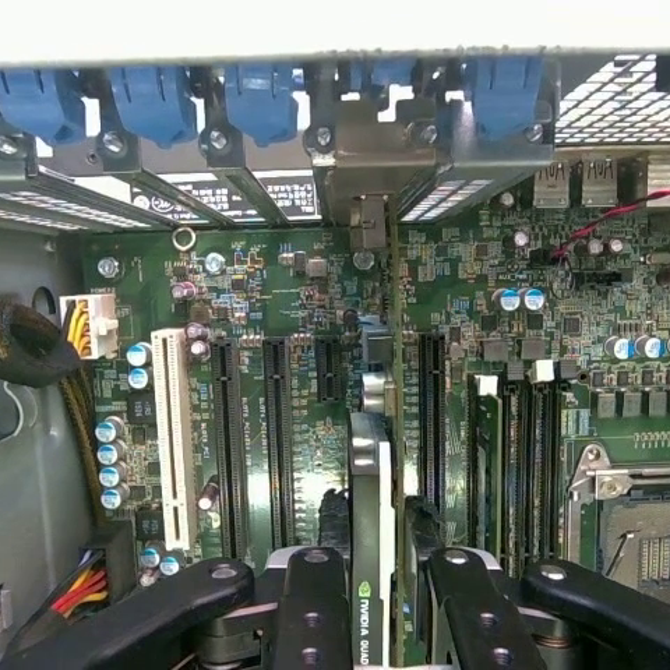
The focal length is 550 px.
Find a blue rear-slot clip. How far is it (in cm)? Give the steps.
Pixel: (263, 106)
Opposite edges: (227, 107), (296, 102)
Apparent size = √((296 - 227)² + (107 - 102)²) = 69 px
Physical size ≈ 1.2 cm
Depth = focal length · physical size / apparent size = 550 · 1.2 / 69 = 9.6 cm
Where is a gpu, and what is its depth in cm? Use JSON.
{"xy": [371, 475], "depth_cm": 15.0}
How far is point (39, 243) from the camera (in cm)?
19.7
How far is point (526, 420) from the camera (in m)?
0.22
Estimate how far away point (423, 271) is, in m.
0.22
